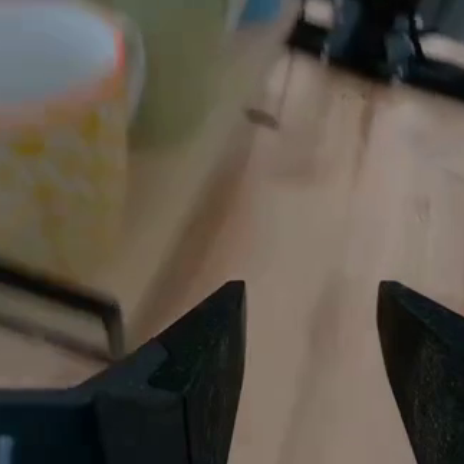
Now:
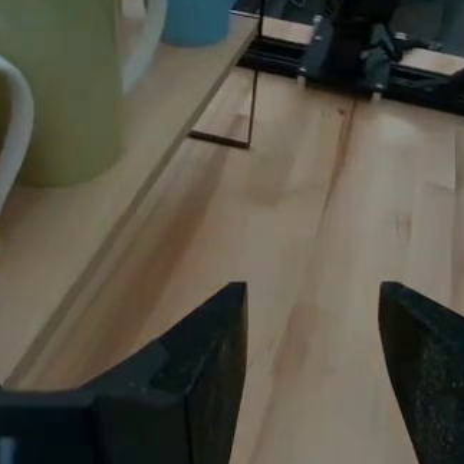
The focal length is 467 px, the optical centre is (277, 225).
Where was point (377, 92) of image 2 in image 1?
[395, 77]
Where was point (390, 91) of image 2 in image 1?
[409, 78]
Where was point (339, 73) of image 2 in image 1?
[361, 56]
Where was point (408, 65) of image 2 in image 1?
[426, 52]
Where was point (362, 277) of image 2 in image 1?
[384, 257]
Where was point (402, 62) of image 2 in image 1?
[423, 51]
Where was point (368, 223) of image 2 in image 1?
[390, 205]
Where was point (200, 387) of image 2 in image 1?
on the gripper
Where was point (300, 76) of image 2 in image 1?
[324, 55]
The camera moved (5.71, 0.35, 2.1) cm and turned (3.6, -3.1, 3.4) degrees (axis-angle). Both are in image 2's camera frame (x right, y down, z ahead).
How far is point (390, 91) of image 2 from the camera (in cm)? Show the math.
Match in image 1: (409, 78)
Lens distortion: small
With the camera's turn undone = (409, 78) rotated by (-3.6, 3.1, -3.4) degrees = (426, 99)
Disparity in x = 426 − 390 = 36 px
Pixels from centre = 426 − 277 = 149 px
Depth = (focal length × move right − pixels from centre × move ahead) ÷ disparity = (467 × 5.71 − 149 × 2.1) ÷ 36 = (2666.57 − 312.9) ÷ 36 = 2353.67 ÷ 36 = 65.4 cm
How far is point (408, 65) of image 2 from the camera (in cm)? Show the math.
Match in image 1: (426, 52)
Lens distortion: small
With the camera's turn undone = (426, 52) rotated by (-3.6, 3.1, -3.4) degrees = (441, 73)
Disparity in x = 441 − 408 = 33 px
Pixels from centre = 441 − 277 = 164 px
Depth = (focal length × move right − pixels from centre × move ahead) ÷ disparity = (467 × 5.71 − 164 × 2.1) ÷ 33 = (2666.57 − 344.4) ÷ 33 = 2322.17 ÷ 33 = 70.4 cm
